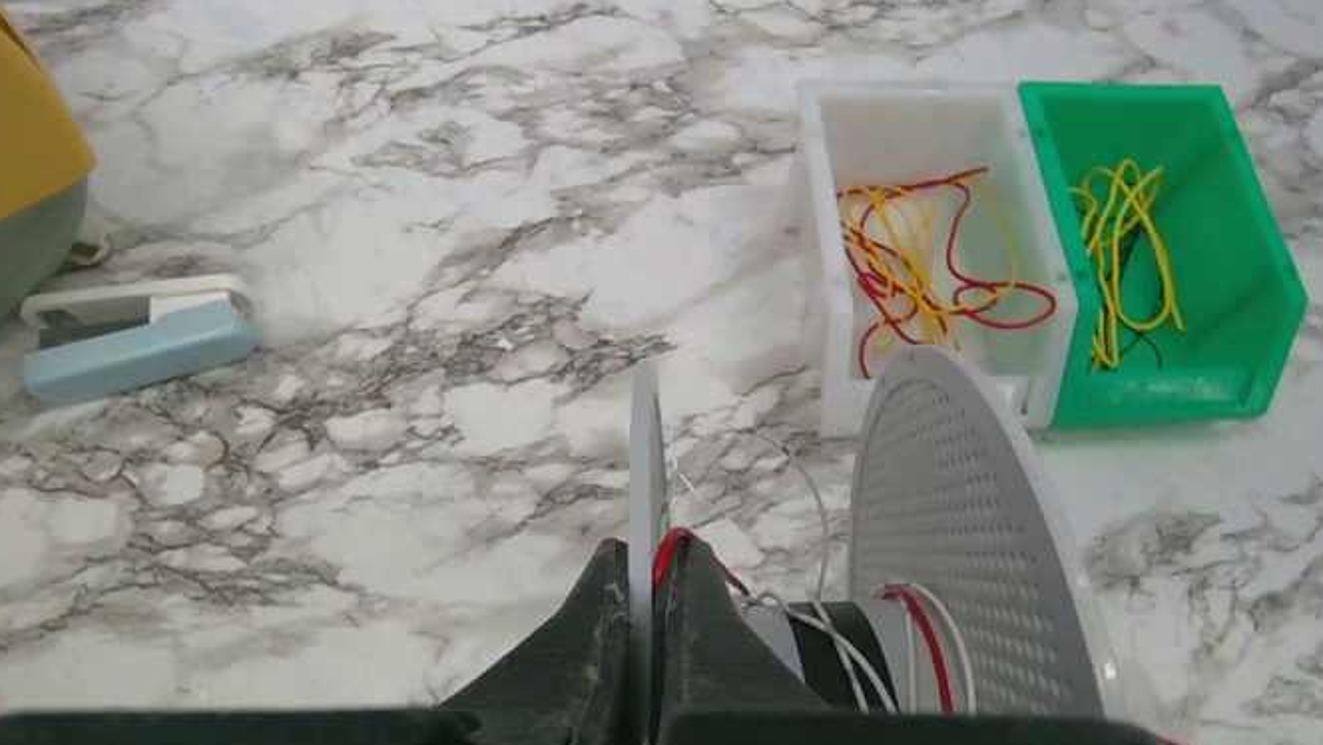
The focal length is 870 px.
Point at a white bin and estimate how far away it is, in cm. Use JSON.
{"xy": [905, 98], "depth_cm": 45.4}
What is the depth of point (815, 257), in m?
0.429
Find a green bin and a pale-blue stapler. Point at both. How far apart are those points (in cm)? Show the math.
Green bin: at (1256, 212), depth: about 44.3 cm
Pale-blue stapler: at (128, 335), depth: about 41.6 cm
Gap in the image plane: about 57.1 cm
Depth gap = 44.3 - 41.6 = 2.7 cm
Total distance = sqrt(gap in the image plane^2 + depth gap^2) = sqrt(57.1^2 + 2.7^2) = 57.2 cm
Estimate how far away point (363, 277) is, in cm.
47.1
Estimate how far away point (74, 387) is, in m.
0.417
